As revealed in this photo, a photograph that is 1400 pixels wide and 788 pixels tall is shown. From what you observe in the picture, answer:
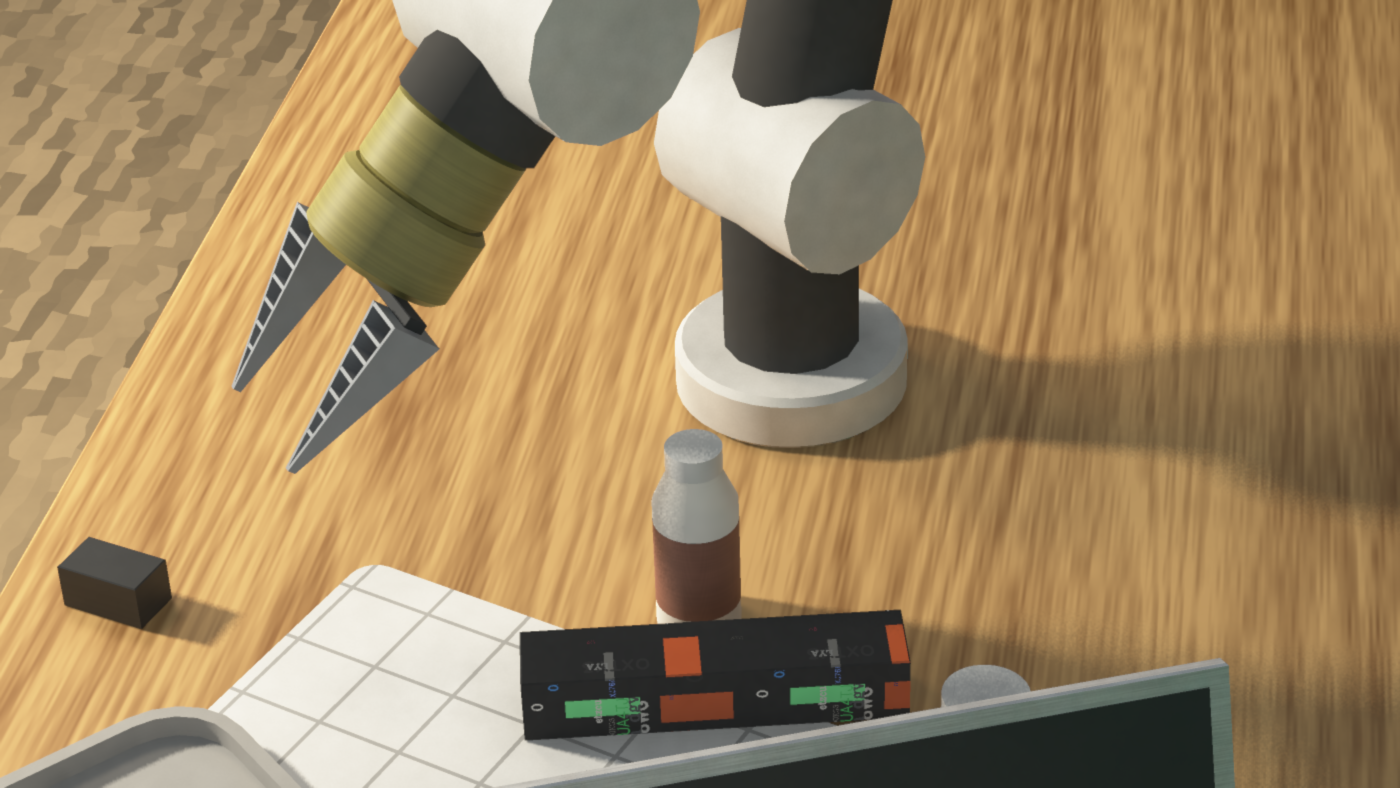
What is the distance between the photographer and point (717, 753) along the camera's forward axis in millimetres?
1206

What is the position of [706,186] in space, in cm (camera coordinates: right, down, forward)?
(0.4, -11.6, 166.8)

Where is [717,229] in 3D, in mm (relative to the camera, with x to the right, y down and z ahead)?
(11, -105, 1916)

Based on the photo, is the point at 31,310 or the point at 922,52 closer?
the point at 922,52

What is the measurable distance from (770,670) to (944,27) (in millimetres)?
760

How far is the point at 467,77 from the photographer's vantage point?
4.711 ft

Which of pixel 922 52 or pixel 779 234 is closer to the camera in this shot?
pixel 779 234

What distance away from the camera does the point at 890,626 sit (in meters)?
1.524

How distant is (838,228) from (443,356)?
0.942ft

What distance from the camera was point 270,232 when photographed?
192.8 centimetres

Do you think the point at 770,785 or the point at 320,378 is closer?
the point at 770,785

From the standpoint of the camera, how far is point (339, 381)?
4.821 ft

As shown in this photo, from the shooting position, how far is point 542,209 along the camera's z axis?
194.2 cm

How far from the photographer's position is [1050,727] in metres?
1.232

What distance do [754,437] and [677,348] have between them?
0.076 metres

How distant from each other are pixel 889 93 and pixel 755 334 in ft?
1.298

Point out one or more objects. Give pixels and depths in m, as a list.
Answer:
- bottle [696,533]: 1.537 m
- block [114,582]: 1.590 m

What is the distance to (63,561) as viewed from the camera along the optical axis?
1.606 meters
